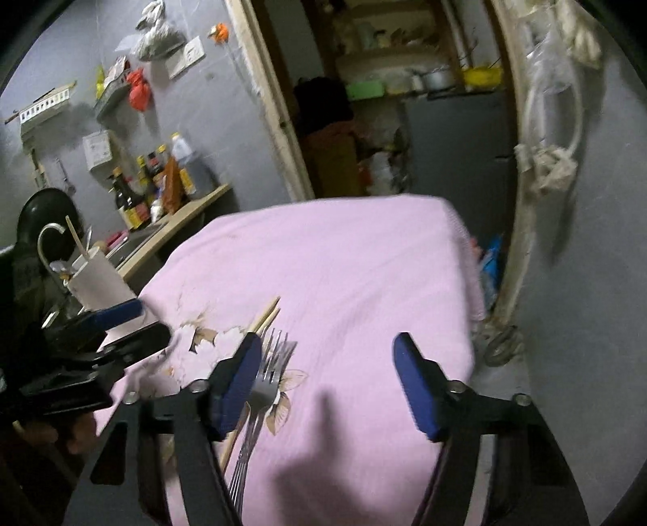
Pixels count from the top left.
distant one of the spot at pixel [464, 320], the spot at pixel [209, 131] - The spot at pixel [209, 131].
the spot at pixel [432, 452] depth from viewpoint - 10.7 centimeters.
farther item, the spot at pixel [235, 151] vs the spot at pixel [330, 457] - The spot at pixel [235, 151].
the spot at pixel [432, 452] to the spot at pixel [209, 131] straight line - 90.4 centimeters.
